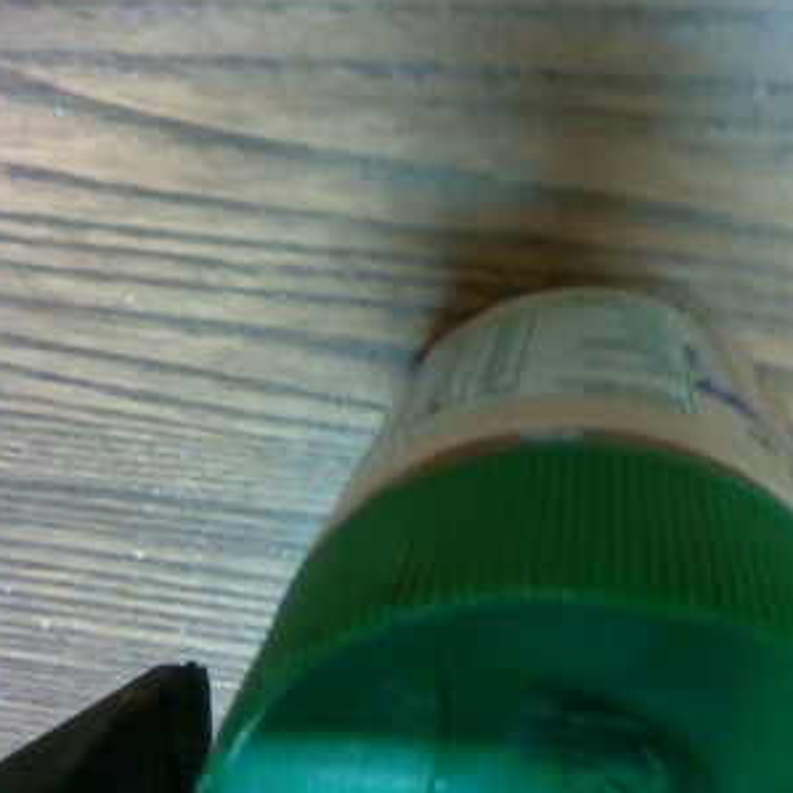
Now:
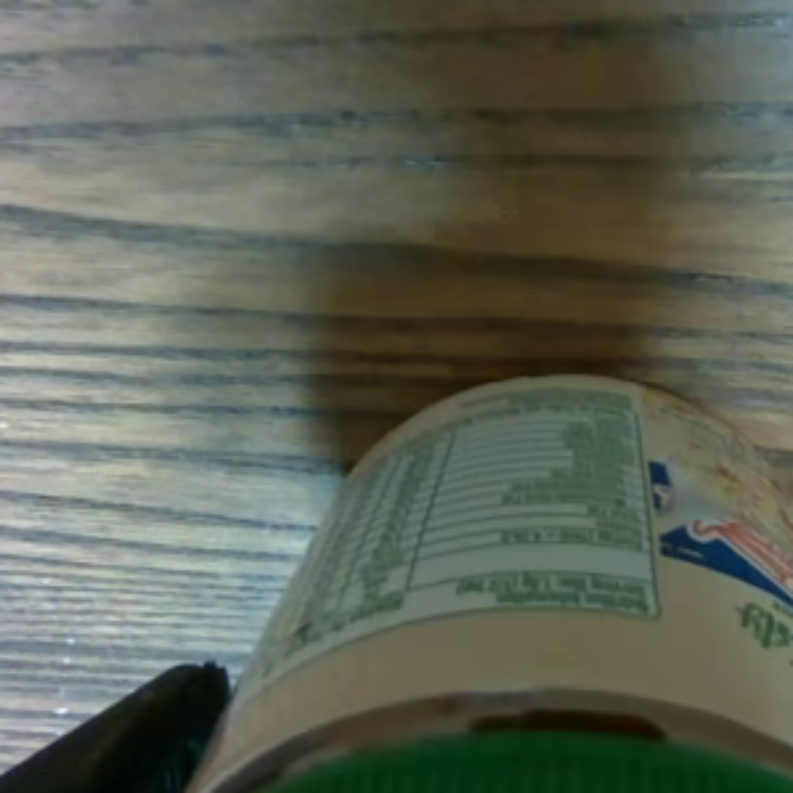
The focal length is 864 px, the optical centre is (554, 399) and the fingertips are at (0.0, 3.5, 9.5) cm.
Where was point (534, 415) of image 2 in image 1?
[594, 306]
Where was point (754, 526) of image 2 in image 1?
[752, 398]
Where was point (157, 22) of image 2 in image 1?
out of view
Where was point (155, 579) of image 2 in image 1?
[234, 441]
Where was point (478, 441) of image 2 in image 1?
[555, 316]
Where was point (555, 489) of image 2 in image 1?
[618, 344]
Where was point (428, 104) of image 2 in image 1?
[499, 62]
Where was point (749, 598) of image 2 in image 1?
[753, 427]
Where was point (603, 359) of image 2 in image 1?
[621, 276]
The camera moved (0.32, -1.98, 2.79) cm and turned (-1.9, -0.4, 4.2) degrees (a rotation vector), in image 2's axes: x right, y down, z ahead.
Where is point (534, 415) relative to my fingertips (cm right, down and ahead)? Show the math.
In image 1: (594, 306)
Lens distortion: small
Without the rotation = (594, 306) rotated by (1.9, 0.4, -4.2) degrees = (592, 274)
Parallax in y = 274 − 415 = -141 px
Pixels from centre = 274 − 399 = -125 px
Depth = (focal length × move down − pixels from centre × move ahead) / parallax = (864 × (-1.98) − (-125) × 2.79) / (-141) = (-1710.72 − (-348.75)) / (-141) = -1361.97 / (-141) = 9.7 cm
Right of the camera = (x − centre x) × depth / focal length = (534 − 554) × 9.7 / 864 = -0.2 cm
Down from the camera = (y − centre y) × depth / focal length = (415 − 399) × 9.7 / 864 = 0.2 cm
Offset = (right, down, depth) − fingertips = (-0.2, 0.2, 9.7) − (0.0, 3.5, 9.5) = (-0.2, -3.3, 0.2) cm
Is that point where the fingertips would close? no
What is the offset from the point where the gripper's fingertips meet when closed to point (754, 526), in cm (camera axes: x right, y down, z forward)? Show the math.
In image 1: (752, 398)
Lens distortion: small
Without the rotation = (752, 398) rotated by (1.9, 0.4, -4.2) degrees = (757, 355)
Parallax in y = 355 − 526 = -171 px
Pixels from centre = 355 − 399 = -44 px
Depth = (focal length × move down − pixels from centre × move ahead) / parallax = (864 × (-1.98) − (-44) × 2.79) / (-171) = (-1710.72 − (-122.76)) / (-171) = -1587.96 / (-171) = 9.3 cm
Right of the camera = (x − centre x) × depth / focal length = (754 − 554) × 9.3 / 864 = 2.2 cm
Down from the camera = (y − centre y) × depth / focal length = (526 − 399) × 9.3 / 864 = 1.4 cm
Offset = (right, down, depth) − fingertips = (2.2, 1.4, 9.3) − (0.0, 3.5, 9.5) = (2.2, -2.1, -0.2) cm
Is that point where the fingertips would close? no
